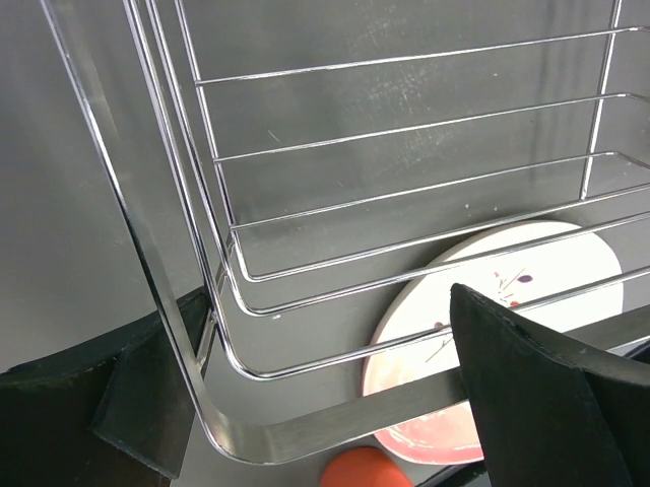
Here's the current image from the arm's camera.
<question>Would a person carrying the dish rack seen at x=295, y=438 over to the white plate seen at x=522, y=276 have to move it toward the right or the left side of the photo?</question>
<answer>Right.</answer>
<question>For moving the dish rack seen at x=295, y=438 to the white plate seen at x=522, y=276, state the direction in the image: up or down.</question>
<answer>Up.</answer>
<question>Would the fingertips overshoot the white plate seen at x=522, y=276 if the gripper advanced 1.4 in? Answer yes or no.</question>
<answer>No.</answer>
